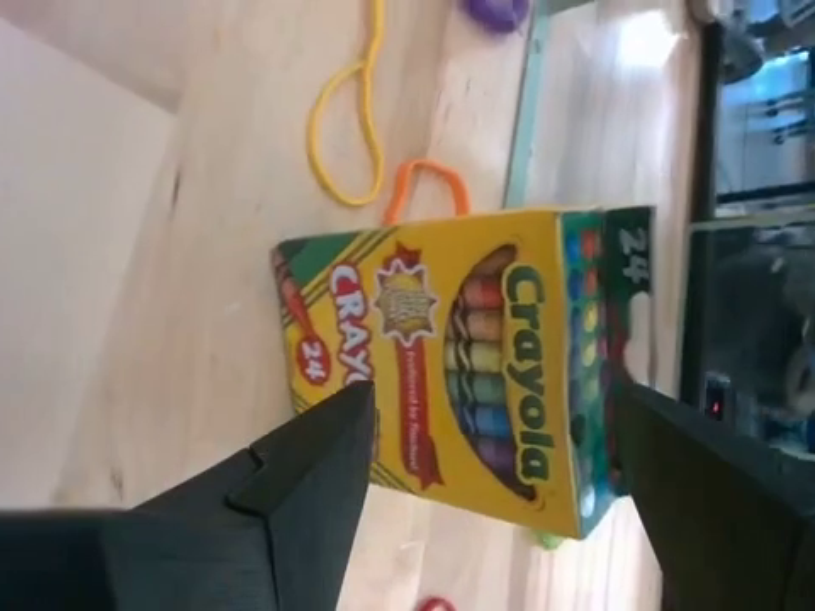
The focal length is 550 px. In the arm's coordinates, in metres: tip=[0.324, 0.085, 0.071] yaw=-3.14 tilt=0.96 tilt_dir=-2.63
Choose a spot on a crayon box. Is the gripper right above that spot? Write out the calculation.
Crayon box: at (467, 367)
Going straight down, the gripper lands at: (257, 378)
Gap right in the picture ≈ 0.008 m
Gap up in the picture ≈ 0.006 m
Picture right, in the arm's axes = (cos(yaw), sin(yaw)) = (cos(-3.14), sin(-3.14)) = (-1.000, -0.002)
Picture up, in the arm's axes = (-sin(yaw), cos(yaw)) = (0.002, -1.000)
Move = gap right · picture right + gap up · picture up = 0.008 · (-1.000, -0.002) + 0.006 · (0.002, -1.000) = (-0.008, -0.006) m
Target = tip + move = (0.324, 0.085) + (-0.008, -0.006) = (0.316, 0.079) m
Distance to move = √((-0.008)² + (-0.006)²) = 0.010 m
Lined up (within 0.02 m)? 0.010 < 0.02, so yes
